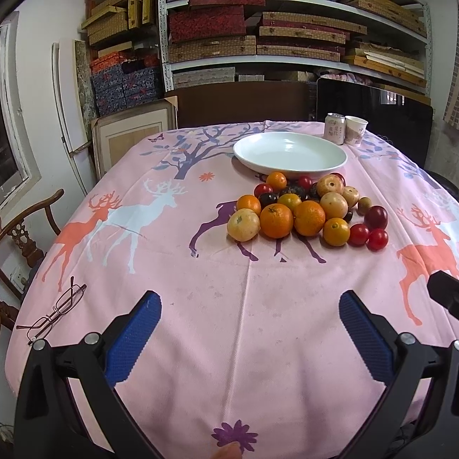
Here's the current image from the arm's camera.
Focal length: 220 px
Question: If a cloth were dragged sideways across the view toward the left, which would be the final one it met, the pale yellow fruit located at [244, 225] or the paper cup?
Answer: the pale yellow fruit

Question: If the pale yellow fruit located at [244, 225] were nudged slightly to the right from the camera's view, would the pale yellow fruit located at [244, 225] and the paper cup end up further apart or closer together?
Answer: closer together

